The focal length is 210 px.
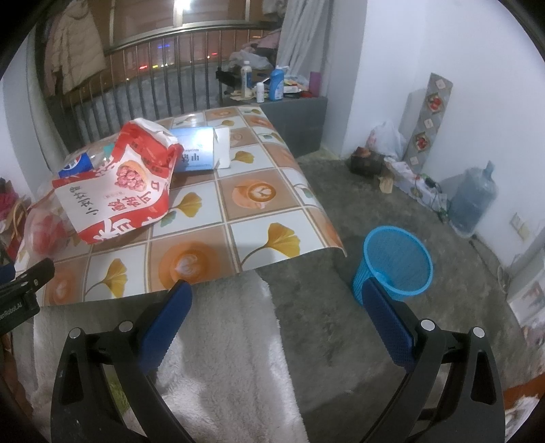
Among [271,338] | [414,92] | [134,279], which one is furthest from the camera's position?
[414,92]

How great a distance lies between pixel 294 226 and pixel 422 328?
7.70 inches

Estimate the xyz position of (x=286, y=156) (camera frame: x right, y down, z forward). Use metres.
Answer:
(0.016, -0.126, 0.377)

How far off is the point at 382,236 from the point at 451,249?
0.63m

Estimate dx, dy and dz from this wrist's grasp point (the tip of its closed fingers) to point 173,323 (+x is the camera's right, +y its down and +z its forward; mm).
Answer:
(-50, 10, -47)

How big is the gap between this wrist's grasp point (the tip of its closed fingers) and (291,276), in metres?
0.64

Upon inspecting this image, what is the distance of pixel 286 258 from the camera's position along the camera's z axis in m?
0.22

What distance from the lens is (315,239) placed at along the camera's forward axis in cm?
23.6

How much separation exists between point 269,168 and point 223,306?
0.22 meters

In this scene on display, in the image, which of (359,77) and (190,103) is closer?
(359,77)

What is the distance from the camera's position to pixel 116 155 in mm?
255

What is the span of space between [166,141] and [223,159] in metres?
0.11

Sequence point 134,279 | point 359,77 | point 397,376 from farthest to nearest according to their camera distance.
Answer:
point 359,77
point 397,376
point 134,279

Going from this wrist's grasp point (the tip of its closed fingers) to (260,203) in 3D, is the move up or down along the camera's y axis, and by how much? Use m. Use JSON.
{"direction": "up", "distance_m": 0.063}

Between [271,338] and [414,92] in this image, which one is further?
[414,92]

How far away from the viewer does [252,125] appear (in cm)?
46.8

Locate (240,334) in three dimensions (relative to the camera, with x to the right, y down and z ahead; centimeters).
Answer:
(-4.0, 12.1, 20.6)

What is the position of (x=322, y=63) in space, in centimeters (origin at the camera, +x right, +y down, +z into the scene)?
(31.2, -113.6, 114.0)

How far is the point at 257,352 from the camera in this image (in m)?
0.20

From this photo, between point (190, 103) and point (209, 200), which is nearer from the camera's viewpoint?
point (209, 200)

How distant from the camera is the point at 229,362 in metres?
0.18

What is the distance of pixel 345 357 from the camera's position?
548 millimetres

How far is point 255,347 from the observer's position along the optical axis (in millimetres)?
202

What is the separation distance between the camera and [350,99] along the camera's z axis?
3.470ft

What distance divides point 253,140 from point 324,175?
85.6cm

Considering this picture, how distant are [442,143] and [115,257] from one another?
5.353 feet

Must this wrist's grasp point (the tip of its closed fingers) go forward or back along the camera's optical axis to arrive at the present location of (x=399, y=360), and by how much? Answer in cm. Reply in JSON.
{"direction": "back", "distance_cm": 6.9}
